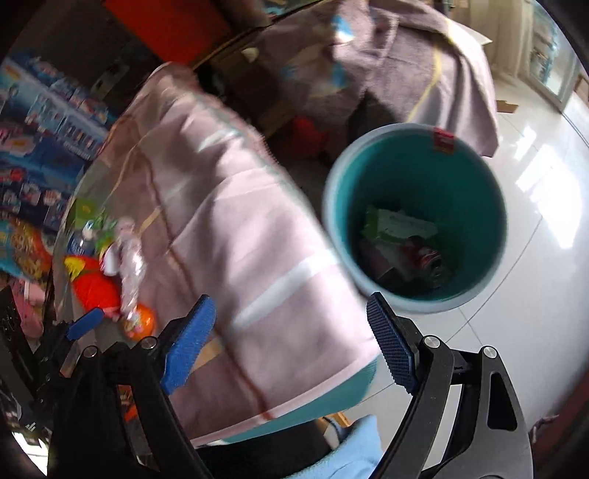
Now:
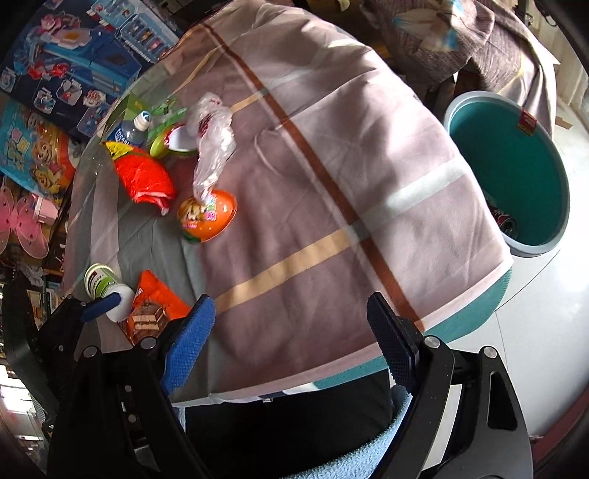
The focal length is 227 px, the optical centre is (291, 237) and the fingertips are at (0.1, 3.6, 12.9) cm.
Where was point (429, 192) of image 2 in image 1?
[266, 311]
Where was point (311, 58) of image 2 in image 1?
[190, 164]
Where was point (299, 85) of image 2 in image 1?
[182, 198]
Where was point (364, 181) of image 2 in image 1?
[218, 303]
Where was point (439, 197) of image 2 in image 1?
[276, 313]
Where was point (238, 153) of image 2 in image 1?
[149, 272]
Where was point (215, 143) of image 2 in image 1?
[130, 270]
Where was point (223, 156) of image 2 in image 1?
[138, 281]
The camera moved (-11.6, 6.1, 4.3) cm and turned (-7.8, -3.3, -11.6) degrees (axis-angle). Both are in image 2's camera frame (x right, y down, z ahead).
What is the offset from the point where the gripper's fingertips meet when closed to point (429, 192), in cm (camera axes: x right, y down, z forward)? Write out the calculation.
In image 1: (266, 311)
Lens distortion: too large to triangulate
Estimated depth ≈ 13.6 cm
Right of the camera ≈ 9.8 cm
Down from the camera ≈ -3.1 cm
Offset = (right, down, depth) − fingertips = (9.8, -3.1, 13.6) − (0.1, 3.6, 12.9) = (9.7, -6.7, 0.7) cm
Between the fingers? no
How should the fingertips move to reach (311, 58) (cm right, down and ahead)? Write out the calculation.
In image 1: (190, 164)
Lens distortion: too large to triangulate
Estimated depth ≈ 21.0 cm
Right of the camera ≈ 2.5 cm
Down from the camera ≈ -21.6 cm
Offset = (right, down, depth) − fingertips = (2.5, -21.6, 21.0) − (0.1, 3.6, 12.9) = (2.4, -25.2, 8.1) cm
Between the fingers? no
